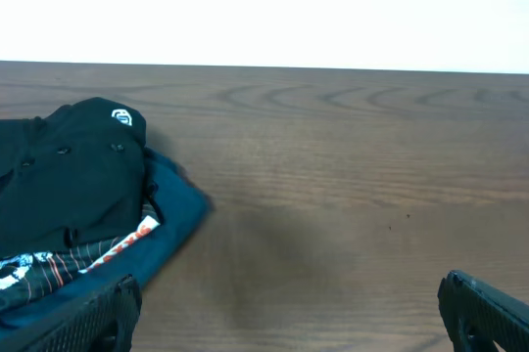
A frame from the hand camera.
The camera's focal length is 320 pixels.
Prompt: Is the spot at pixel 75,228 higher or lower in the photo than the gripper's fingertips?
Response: The spot at pixel 75,228 is higher in the photo.

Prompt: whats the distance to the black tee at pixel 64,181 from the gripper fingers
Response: 29.7 centimeters in a straight line.

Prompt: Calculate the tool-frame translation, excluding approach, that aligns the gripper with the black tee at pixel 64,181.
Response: Move the gripper 21.5 centimeters left and 6.4 centimeters down.

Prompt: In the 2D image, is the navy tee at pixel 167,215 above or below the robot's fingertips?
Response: The navy tee at pixel 167,215 appears above the robot's fingertips in the 2D image.

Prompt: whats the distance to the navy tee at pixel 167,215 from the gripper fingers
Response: 29.6 centimeters in a straight line.

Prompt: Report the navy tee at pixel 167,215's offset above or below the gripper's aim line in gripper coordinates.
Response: The gripper's vertical error to the navy tee at pixel 167,215, expressed in its own frame, is 12.4 centimeters down.

